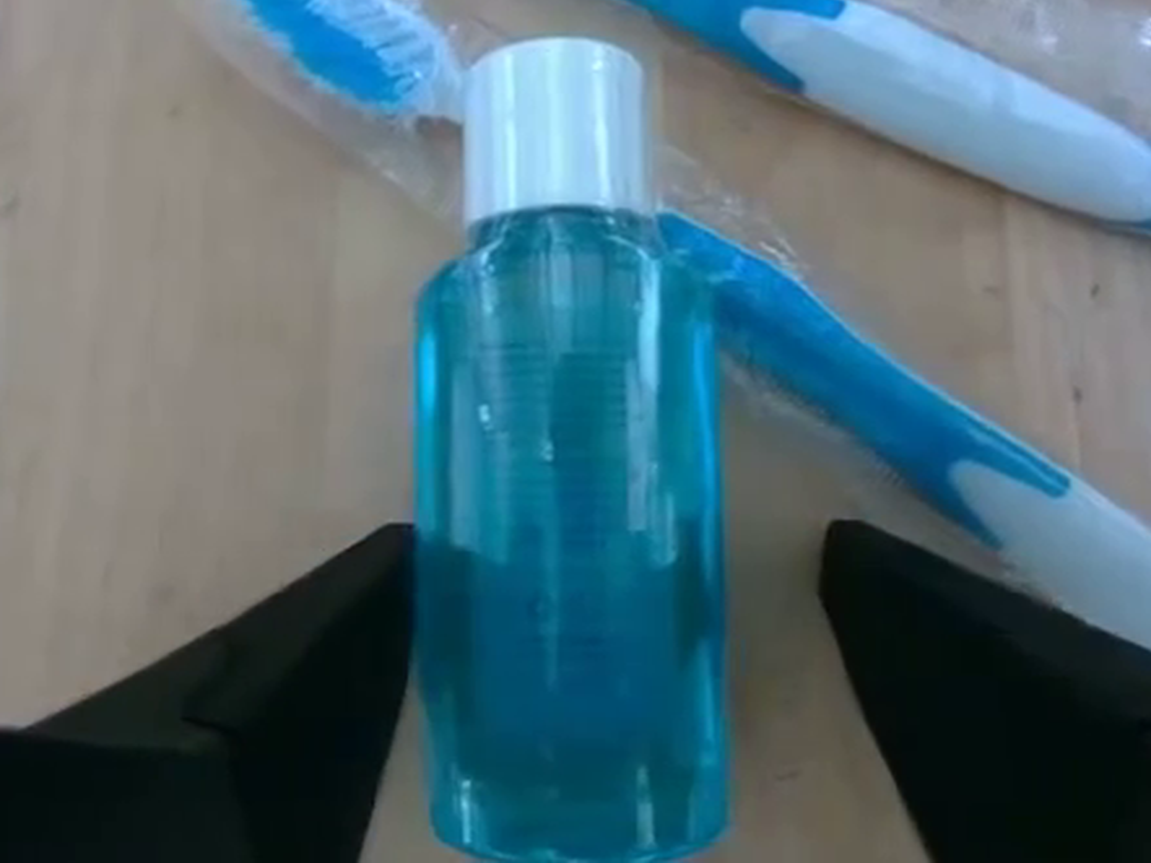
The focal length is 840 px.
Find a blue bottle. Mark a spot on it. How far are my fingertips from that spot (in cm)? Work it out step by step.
Where the fingertips would meet: pixel (617, 550), depth ≈ 11.0 cm
Blue bottle: pixel (570, 497), depth ≈ 8.3 cm
Ahead = object depth − fingertip depth = 8.3 − 11.0 = -2.7 cm
Right of the fingertips ≈ -0.7 cm
Down from the fingertips ≈ -1.0 cm
Total distance = √(ahead² + right² + down²) = √((-2.7)² + (-0.7)² + (-1.0)²) = 3.0 cm
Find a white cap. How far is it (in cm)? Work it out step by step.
Pixel: (559, 97)
Opposite edges: (465, 132), (647, 125)
Apparent size = √((647 − 465)² + (132 − 125)²) = 182 px
True size ≈ 2.0 cm
Distance from the camera = focal length × true size ÷ apparent size = 840 × 2.0 ÷ 182 = 9.2 cm
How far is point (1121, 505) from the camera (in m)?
0.105
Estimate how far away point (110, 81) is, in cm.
12.0
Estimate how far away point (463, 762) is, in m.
0.085
